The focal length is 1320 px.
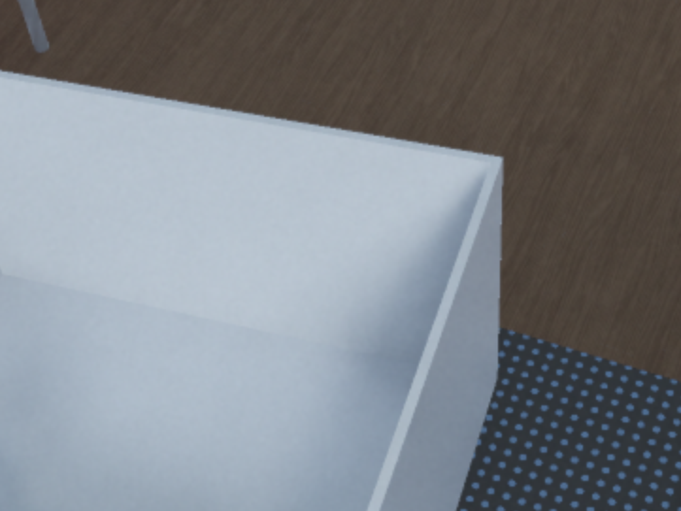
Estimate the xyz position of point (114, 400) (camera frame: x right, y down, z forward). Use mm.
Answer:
(-163, 104, 939)

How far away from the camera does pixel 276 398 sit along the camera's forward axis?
3.049ft

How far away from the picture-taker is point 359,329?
3.047 ft

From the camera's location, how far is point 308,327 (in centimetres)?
94.7

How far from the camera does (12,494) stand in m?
0.89

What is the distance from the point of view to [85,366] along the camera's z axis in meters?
0.96

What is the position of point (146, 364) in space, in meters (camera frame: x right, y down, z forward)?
(-0.142, 0.080, 0.958)

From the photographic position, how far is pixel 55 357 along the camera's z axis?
0.97 metres

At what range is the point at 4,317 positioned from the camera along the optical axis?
998 millimetres

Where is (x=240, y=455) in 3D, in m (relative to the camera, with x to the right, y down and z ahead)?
(-0.069, 0.138, 0.901)

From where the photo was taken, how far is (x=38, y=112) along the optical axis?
33.84 inches

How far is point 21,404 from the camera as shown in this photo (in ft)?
3.10
